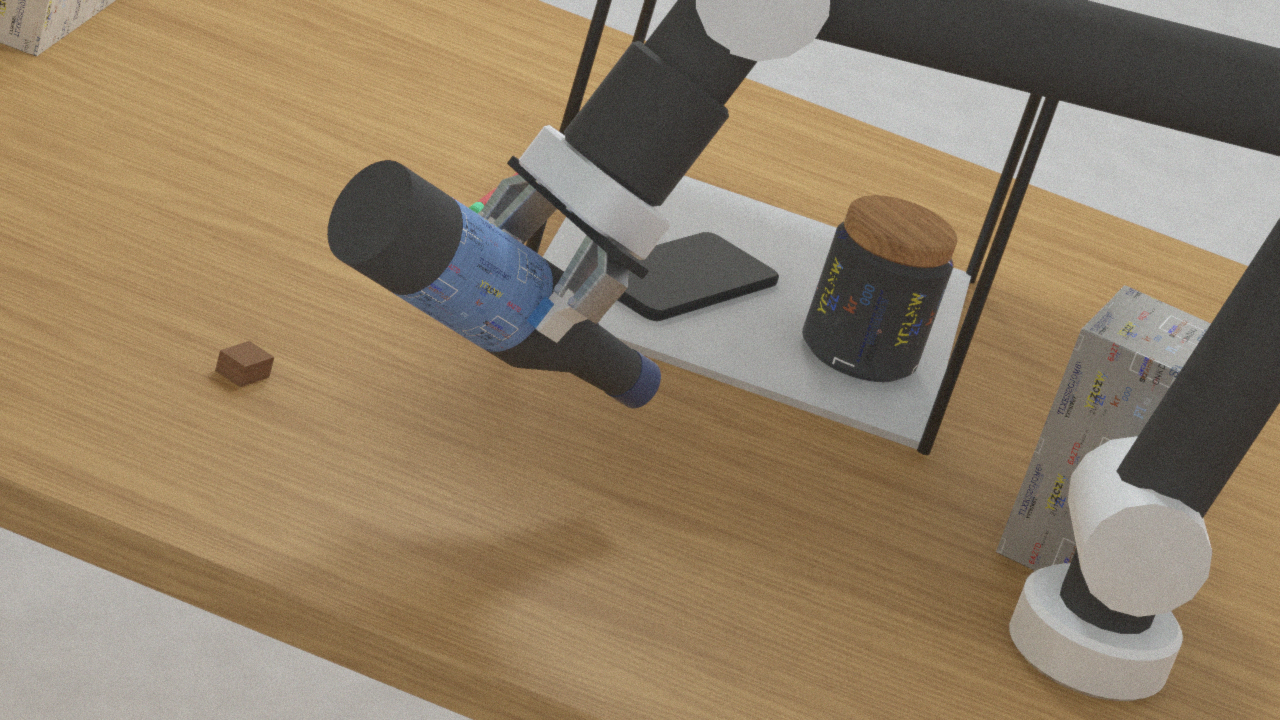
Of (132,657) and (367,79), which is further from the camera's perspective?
(132,657)

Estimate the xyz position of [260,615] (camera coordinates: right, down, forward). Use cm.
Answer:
(-19.9, 13.4, 171.3)

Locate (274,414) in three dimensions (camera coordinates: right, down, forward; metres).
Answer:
(-0.209, 0.031, 1.866)

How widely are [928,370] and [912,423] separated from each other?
0.08 m

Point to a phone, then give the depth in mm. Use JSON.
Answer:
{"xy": [694, 277], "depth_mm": 2151}

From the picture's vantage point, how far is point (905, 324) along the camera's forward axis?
6.835 ft

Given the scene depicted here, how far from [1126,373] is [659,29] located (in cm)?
35.3

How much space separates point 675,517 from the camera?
6.199 feet

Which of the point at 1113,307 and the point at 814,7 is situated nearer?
the point at 814,7

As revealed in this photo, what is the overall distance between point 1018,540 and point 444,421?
35.1cm

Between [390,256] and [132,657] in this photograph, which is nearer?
[390,256]

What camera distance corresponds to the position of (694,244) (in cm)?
219.7

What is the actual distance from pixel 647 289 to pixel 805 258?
173 millimetres

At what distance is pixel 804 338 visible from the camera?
2119 mm

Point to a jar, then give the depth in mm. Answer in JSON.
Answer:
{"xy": [880, 289], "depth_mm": 2069}

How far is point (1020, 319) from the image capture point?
2271 millimetres

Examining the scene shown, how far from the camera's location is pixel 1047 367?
7.262ft

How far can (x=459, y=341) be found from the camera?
2008 mm

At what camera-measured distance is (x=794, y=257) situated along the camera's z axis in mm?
2244
